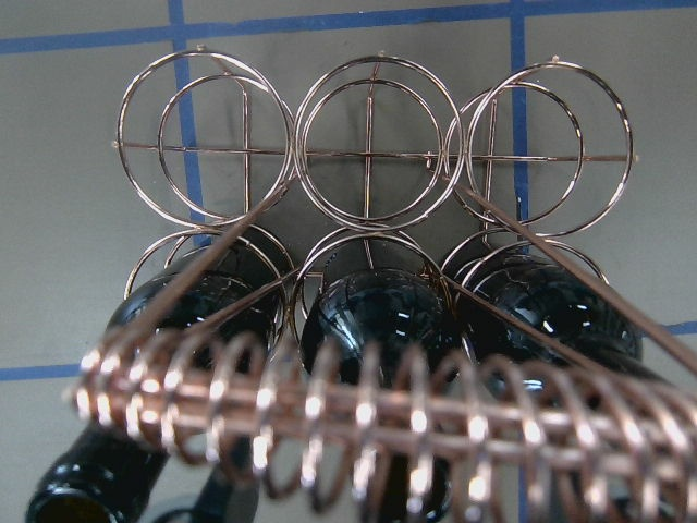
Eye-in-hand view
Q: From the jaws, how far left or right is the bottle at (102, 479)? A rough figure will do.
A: Left 75 millimetres
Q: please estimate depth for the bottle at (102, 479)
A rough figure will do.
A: 129 millimetres
